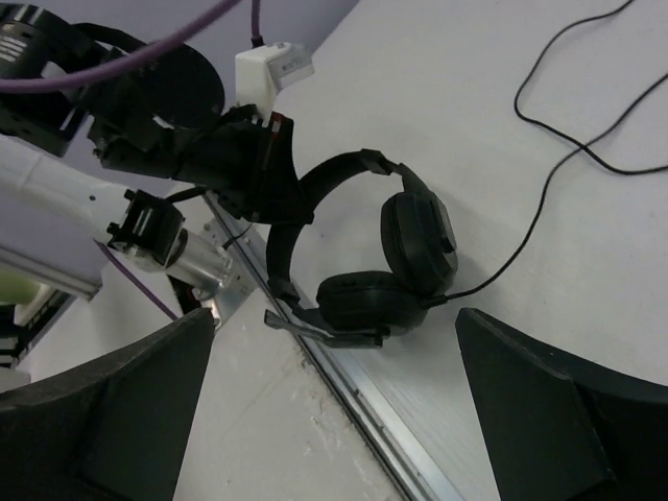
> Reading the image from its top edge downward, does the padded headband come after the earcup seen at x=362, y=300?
no
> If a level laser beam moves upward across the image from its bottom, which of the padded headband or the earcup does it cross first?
the earcup
